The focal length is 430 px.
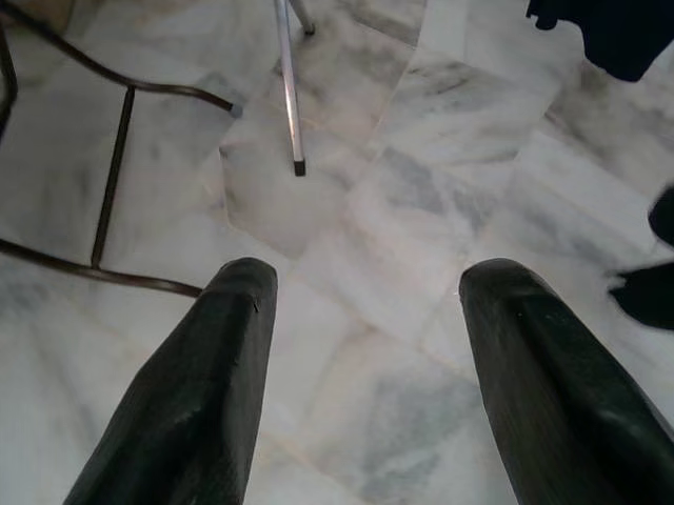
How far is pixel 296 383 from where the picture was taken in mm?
700

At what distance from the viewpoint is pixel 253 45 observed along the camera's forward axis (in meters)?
1.010

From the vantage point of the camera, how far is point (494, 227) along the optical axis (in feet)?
2.658

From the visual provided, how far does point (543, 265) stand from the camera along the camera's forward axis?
0.782 meters

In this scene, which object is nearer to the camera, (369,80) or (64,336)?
(64,336)

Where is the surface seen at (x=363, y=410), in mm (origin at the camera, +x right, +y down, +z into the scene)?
(34, 250, 678)

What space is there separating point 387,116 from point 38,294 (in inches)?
30.36

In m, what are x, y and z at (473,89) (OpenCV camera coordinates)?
(0.285, -0.355, 0.930)

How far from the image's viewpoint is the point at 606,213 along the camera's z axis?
0.817m

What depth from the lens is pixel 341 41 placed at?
100.3 centimetres

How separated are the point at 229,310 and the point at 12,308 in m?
0.949

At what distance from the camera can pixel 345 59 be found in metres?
0.979

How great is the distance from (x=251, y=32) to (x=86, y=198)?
0.543 m

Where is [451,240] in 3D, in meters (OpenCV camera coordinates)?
(0.204, -0.024, 0.803)

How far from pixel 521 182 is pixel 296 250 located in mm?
461

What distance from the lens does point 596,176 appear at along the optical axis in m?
0.843

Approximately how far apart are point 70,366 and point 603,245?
0.994 m

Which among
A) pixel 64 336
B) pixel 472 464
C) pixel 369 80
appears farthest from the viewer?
pixel 369 80

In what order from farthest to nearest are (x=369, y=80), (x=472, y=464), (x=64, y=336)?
(x=369, y=80)
(x=64, y=336)
(x=472, y=464)

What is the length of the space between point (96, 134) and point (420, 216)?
71.4 cm

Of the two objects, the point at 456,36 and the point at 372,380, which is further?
the point at 456,36

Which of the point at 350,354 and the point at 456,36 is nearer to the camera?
the point at 350,354

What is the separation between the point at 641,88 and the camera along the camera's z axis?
917mm
